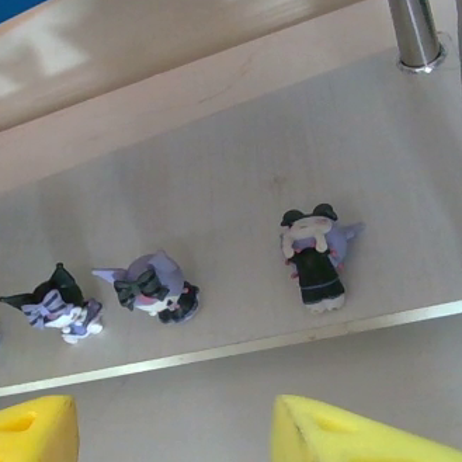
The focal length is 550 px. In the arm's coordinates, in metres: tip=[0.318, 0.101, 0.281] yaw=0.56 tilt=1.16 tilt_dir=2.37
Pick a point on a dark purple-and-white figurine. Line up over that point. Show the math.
Dark purple-and-white figurine: at (152, 285)
Going straight down, the gripper lands: below the image
Offset right in the image ≈ -0.096 m
Offset up in the image ≈ 0.132 m
Image right, in the arm's axes = (cos(yaw), sin(yaw)) = (cos(0.56), sin(0.56)) = (0.847, 0.531)
Image up, in the arm's axes = (-sin(yaw), cos(yaw)) = (-0.531, 0.847)
Move = offset right · image right + offset up · image up = -0.096 · (0.847, 0.531) + 0.132 · (-0.531, 0.847) = (-0.151, 0.061) m
Target = tip + move = (0.318, 0.101) + (-0.151, 0.061) = (0.167, 0.162) m
Length of the move = √((-0.151)² + 0.061²) = 0.163 m
Lined up already (within 0.02 m)? 0.163 ≥ 0.02, so no
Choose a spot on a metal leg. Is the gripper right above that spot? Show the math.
Metal leg: at (420, 49)
Going straight down, the gripper lands: below the image
Offset right in the image ≈ 0.082 m
Offset up in the image ≈ 0.276 m
Image right, in the arm's axes = (cos(yaw), sin(yaw)) = (cos(0.56), sin(0.56)) = (0.847, 0.531)
Image up, in the arm's axes = (-sin(yaw), cos(yaw)) = (-0.531, 0.847)
Move = offset right · image right + offset up · image up = 0.082 · (0.847, 0.531) + 0.276 · (-0.531, 0.847) = (-0.077, 0.277) m
Target = tip + move = (0.318, 0.101) + (-0.077, 0.277) = (0.241, 0.378) m
Length of the move = √((-0.077)² + 0.277²) = 0.288 m
Lined up (within 0.02 m)? 0.288 ≥ 0.02, so no
